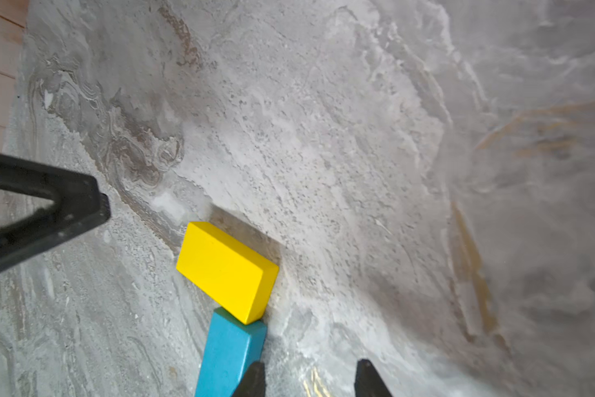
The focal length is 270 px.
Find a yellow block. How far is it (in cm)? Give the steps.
Position in the image: (218, 262)
Edges: (182, 245), (268, 299)
Size in the image = √((268 − 182)² + (299 − 245)²) = 102 px
Real size ≈ 6.1 cm
Distance from the camera = focal length × real size ÷ size in the image = 270 × 6.1 ÷ 102 = 16.1 cm
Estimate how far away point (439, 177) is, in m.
0.12
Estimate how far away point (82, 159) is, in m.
0.25
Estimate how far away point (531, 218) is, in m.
0.10
